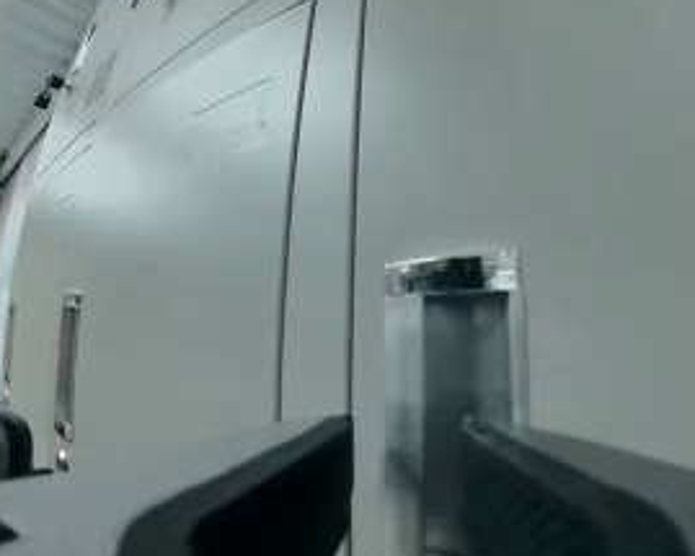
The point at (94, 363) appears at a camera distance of 9.6 in.
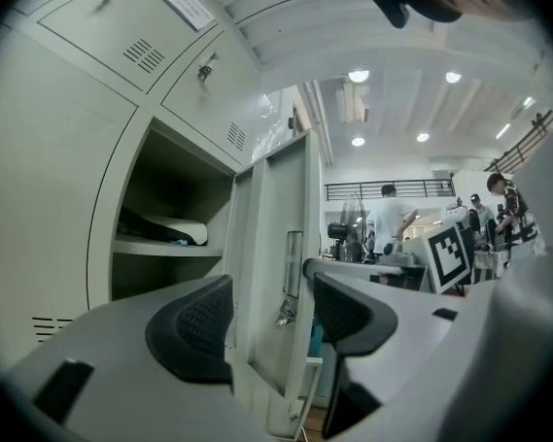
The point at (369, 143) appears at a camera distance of 190.6 in.
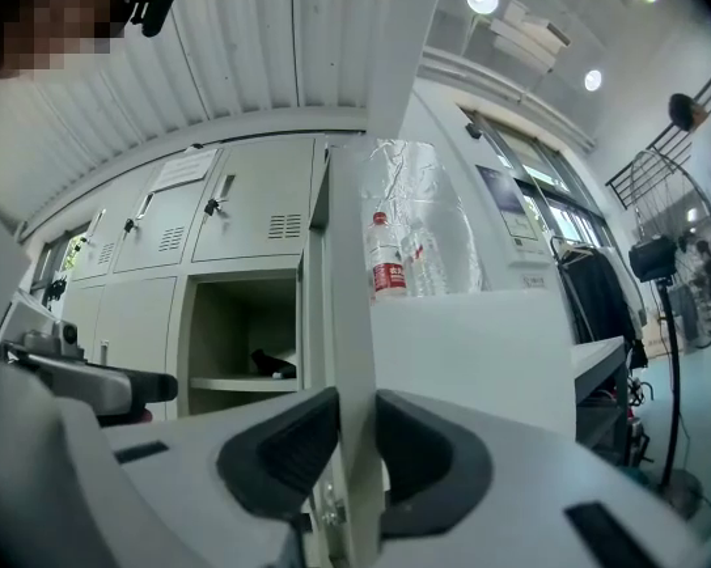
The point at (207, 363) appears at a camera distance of 15.1 in.
